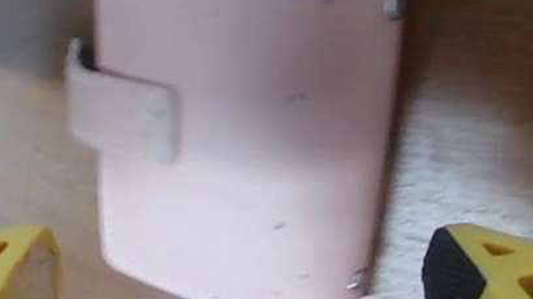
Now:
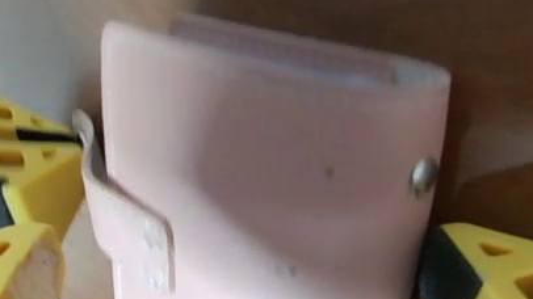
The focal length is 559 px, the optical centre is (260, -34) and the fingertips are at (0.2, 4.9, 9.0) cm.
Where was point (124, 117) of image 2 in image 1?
[125, 0]
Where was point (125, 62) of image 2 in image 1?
out of view
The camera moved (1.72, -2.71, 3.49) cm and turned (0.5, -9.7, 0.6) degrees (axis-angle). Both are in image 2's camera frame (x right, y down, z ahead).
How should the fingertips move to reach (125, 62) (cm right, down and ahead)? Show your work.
Same point in image 1: out of view, so can't triangulate
Estimated depth: about 11.6 cm
Right of the camera = (x - centre x) * depth / focal length = (125 - 260) * 11.6 / 559 = -2.8 cm
Down from the camera = (y - centre y) * depth / focal length = (62 - (-34)) * 11.6 / 559 = 2.0 cm
Offset = (right, down, depth) - fingertips = (-2.8, 2.0, 11.6) - (0.2, 4.9, 9.0) = (-3.0, -2.9, 2.6) cm
Between the fingers? no
